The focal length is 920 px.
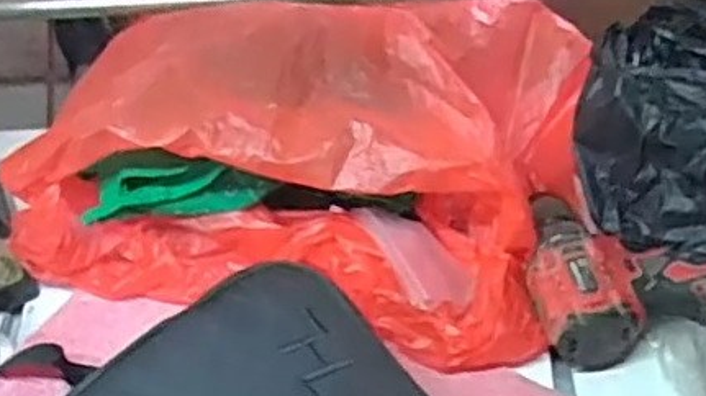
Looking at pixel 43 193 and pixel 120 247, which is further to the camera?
pixel 120 247

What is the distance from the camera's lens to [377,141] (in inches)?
23.62

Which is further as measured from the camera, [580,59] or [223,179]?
[580,59]

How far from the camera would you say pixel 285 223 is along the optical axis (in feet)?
2.231

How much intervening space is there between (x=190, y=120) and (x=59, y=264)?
6.49 inches

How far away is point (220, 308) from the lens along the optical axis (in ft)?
1.790

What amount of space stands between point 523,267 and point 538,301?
3.0cm

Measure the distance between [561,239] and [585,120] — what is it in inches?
3.51

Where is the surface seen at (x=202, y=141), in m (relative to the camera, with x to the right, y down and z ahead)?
(-0.096, -0.036, 0.589)

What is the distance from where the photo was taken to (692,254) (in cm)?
64.4

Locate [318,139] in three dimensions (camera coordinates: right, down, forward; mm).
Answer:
(-22, -38, 601)

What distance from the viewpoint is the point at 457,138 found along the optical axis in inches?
24.26

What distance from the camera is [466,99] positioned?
0.638 metres

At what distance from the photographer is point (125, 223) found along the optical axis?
2.228ft

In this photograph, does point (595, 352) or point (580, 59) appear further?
point (580, 59)

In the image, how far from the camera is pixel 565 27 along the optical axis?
2.427 ft

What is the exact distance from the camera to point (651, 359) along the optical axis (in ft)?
2.096

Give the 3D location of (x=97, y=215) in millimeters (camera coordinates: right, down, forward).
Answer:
(-179, 12, 648)

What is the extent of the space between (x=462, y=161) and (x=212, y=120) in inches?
6.44

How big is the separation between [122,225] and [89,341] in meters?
0.089

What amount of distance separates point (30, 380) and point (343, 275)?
0.739 ft
